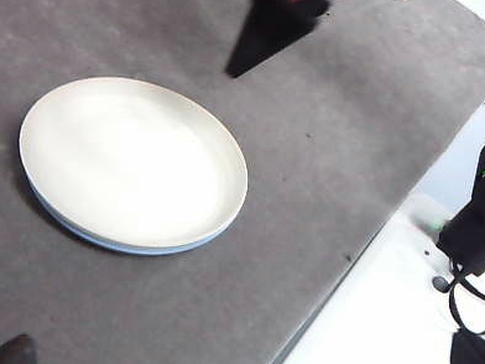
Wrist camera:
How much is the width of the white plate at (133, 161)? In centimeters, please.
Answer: It's about 21 centimeters across.
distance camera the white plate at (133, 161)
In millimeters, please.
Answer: Its depth is about 534 millimeters.
